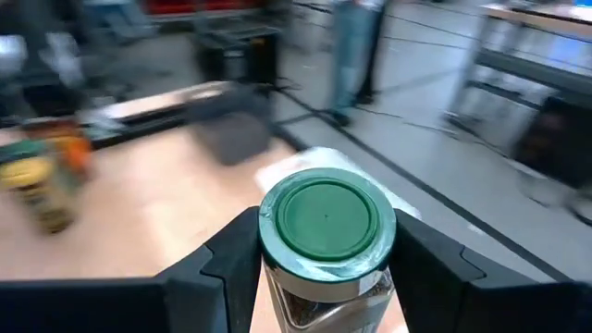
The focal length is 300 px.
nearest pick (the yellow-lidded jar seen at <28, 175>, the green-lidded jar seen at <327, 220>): green-lidded jar
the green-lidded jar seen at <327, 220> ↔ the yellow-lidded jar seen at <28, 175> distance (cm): 45.3
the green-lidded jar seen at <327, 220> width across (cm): 4.0
